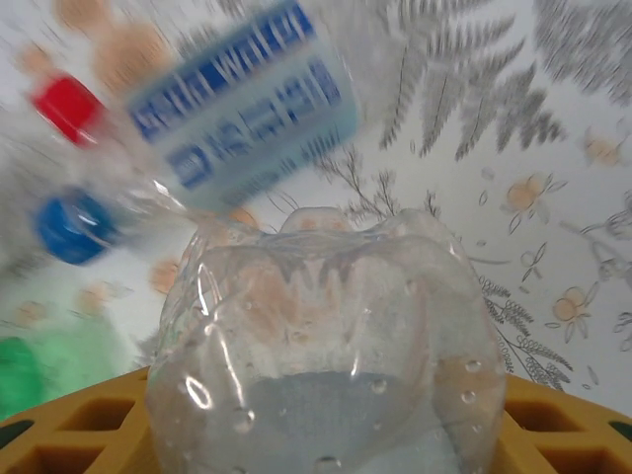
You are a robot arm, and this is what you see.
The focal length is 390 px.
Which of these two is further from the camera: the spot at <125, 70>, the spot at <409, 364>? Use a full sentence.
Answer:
Between the spot at <409, 364> and the spot at <125, 70>, the one that lies farther from the camera is the spot at <125, 70>.
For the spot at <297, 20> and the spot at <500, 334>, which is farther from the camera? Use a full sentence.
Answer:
In this photo, of the spot at <297, 20> and the spot at <500, 334>, the more distant one is the spot at <500, 334>.
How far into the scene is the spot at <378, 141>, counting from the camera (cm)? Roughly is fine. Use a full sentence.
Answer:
Measured from the camera, the spot at <378, 141> is 19 cm away.
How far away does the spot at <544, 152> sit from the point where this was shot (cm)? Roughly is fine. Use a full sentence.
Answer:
Seen from the camera, the spot at <544, 152> lies at a depth of 19 cm.
